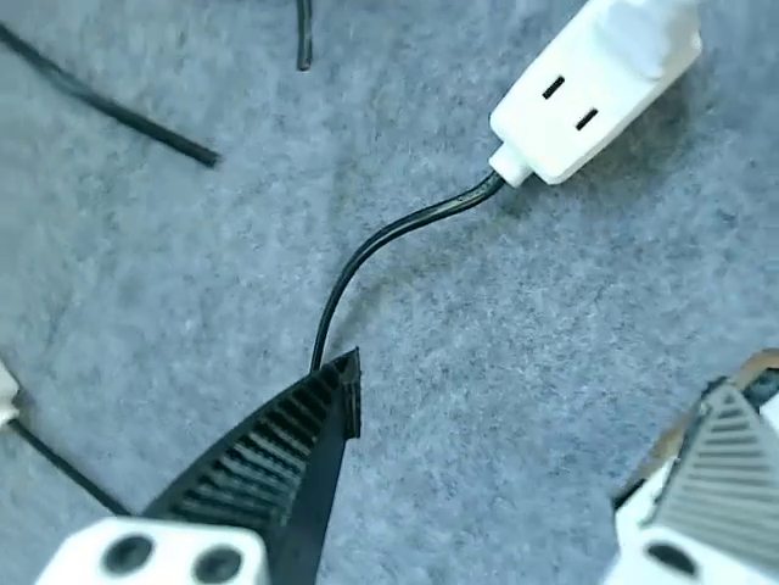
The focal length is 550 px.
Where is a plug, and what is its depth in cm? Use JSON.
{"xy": [621, 51], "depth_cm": 13.9}
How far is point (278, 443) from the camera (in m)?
0.099
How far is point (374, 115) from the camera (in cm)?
17.9
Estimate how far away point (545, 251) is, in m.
0.174
